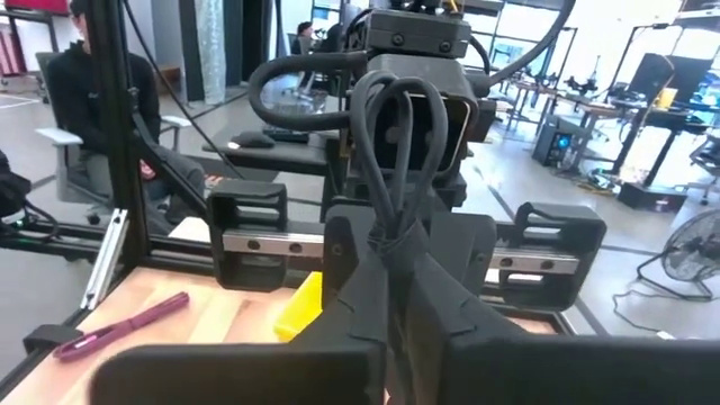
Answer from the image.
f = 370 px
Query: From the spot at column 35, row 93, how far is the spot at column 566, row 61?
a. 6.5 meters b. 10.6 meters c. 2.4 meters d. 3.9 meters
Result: a
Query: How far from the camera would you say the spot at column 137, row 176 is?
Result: 0.6 meters.
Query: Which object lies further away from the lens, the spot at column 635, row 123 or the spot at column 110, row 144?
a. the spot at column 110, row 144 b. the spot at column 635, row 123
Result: b
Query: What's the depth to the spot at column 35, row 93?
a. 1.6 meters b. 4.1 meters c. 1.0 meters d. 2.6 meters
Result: b
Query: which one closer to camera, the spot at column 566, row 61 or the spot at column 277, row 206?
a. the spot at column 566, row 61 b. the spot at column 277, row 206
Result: b
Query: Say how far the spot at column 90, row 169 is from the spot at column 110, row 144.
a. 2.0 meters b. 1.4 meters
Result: b
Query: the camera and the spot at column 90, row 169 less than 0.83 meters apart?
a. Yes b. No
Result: b
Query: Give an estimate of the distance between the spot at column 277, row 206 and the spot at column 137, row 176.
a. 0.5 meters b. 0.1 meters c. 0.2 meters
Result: a
